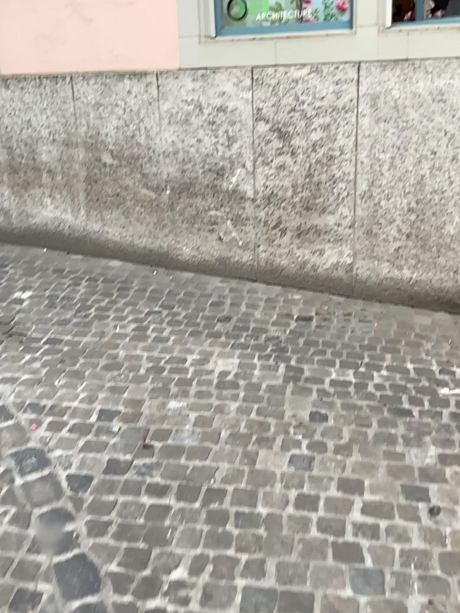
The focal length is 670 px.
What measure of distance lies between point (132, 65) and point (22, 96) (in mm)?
875

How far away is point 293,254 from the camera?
406 cm

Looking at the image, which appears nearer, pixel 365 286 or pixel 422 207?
pixel 422 207

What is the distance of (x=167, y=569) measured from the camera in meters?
1.99

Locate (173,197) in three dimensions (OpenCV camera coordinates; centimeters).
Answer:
(-36, -70, 429)

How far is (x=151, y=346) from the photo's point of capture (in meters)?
3.34

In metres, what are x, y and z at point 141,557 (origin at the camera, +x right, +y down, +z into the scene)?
(-0.26, 0.75, 2.04)

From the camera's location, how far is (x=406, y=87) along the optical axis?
3.53 m

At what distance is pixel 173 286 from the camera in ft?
13.4

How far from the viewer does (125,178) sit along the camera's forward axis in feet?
14.4

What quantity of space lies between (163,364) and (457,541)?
61.4 inches

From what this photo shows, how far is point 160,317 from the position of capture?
3651mm

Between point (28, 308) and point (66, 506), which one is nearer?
point (66, 506)

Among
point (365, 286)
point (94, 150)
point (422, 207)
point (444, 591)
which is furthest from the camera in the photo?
point (94, 150)

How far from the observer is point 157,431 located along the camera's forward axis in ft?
8.64

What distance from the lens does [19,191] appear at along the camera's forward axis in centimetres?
476

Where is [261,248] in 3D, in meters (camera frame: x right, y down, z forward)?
(0.20, -0.36, 4.14)

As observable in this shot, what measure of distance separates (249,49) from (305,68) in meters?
0.37

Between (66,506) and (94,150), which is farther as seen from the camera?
(94,150)

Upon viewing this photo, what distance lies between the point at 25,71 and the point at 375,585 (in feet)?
12.7

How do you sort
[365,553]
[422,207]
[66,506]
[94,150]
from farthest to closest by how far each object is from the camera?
[94,150], [422,207], [66,506], [365,553]

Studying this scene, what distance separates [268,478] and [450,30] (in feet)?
8.08

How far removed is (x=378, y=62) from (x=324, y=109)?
0.38 meters
